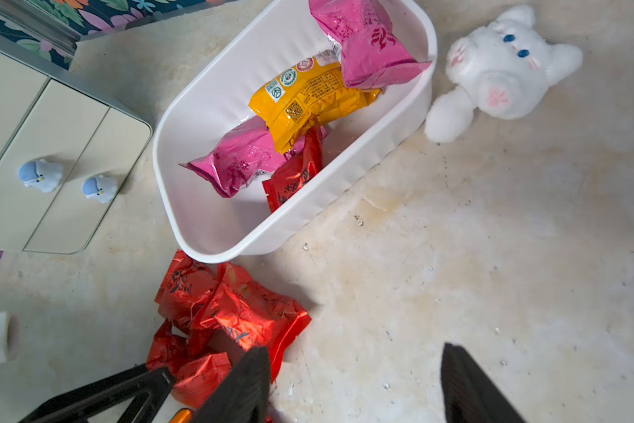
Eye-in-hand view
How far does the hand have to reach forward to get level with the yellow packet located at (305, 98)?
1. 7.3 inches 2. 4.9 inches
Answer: 1
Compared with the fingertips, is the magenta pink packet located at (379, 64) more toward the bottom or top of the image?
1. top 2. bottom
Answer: 1
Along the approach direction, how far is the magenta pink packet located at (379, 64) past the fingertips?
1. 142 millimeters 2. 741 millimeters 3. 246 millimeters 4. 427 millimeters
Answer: 1
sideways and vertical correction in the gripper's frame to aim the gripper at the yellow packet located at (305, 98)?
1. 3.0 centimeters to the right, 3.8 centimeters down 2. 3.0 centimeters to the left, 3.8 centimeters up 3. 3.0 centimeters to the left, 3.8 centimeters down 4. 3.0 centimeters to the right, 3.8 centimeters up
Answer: 2
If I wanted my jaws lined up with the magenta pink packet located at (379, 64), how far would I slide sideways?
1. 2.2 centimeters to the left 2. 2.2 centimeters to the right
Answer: 2
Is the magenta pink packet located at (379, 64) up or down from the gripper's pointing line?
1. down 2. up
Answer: 2
